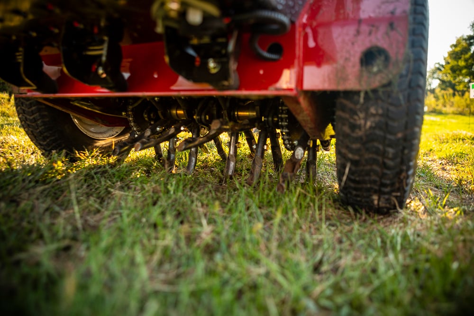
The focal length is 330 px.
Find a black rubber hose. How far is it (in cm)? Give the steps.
Position in the image: (264, 28)
Edge pixels: (256, 10), (278, 59)
Span in the image = √((278 − 256)² + (59 − 10)²) = 54 px
Physical span ≈ 7.2 cm
Depth = focal length × physical span / span in the image = 330 × 7.2 / 54 = 44.0 cm
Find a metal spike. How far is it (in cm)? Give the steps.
Position in the image: (293, 163)
Edge pixels: (279, 192), (307, 134)
Span in the image = √((307 − 279)² + (192 − 134)²) = 64 px
Physical span ≈ 12.3 cm
Depth = focal length × physical span / span in the image = 330 × 12.3 / 64 = 63.4 cm
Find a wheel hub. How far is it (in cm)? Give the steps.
Position in the image: (95, 128)
Edge pixels: (72, 121), (119, 133)
Span in the image = √((119 − 72)² + (133 − 121)²) = 49 px
Physical span ≈ 12.7 cm
Depth = focal length × physical span / span in the image = 330 × 12.7 / 49 = 85.5 cm
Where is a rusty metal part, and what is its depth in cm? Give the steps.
Position in the image: (213, 133)
Edge pixels: (177, 148), (252, 123)
Span in the image = √((252 − 177)² + (148 − 123)²) = 79 px
Physical span ≈ 15.3 cm
Depth = focal length × physical span / span in the image = 330 × 15.3 / 79 = 63.9 cm
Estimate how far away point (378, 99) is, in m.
0.510
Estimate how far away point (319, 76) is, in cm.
50.3
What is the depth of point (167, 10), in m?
0.402
